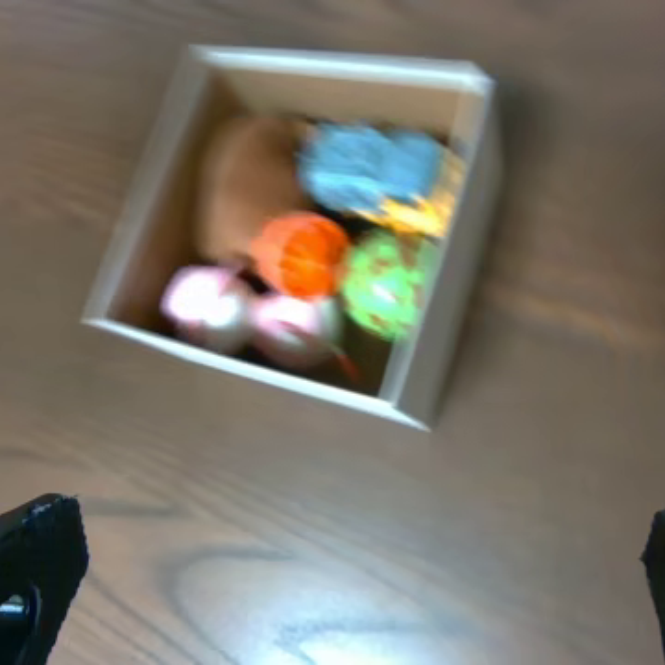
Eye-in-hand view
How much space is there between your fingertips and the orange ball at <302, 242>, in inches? Around 10.5 inches to the orange ball at <302, 242>.
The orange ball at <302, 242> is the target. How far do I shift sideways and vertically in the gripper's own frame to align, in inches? You'd move 1.4 inches to the left and 1.1 inches down.
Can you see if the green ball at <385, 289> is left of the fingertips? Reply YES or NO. NO.
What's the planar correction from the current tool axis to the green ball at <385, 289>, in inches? The sideways and vertical offset from the gripper's axis to the green ball at <385, 289> is 0.5 inches to the right and 1.9 inches down.
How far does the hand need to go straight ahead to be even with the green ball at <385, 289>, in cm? 24.6 centimetres from the fingertips.
